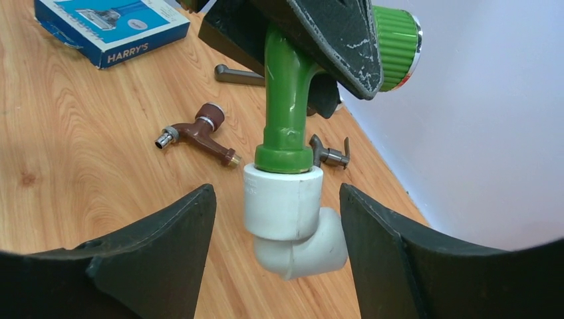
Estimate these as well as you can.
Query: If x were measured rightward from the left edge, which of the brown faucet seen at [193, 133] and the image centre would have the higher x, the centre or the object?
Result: The centre.
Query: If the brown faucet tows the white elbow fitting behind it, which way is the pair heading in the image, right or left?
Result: Left.
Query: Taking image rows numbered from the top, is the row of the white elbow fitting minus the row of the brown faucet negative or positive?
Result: Positive.
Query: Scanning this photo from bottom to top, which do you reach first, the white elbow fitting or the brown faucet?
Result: The white elbow fitting.
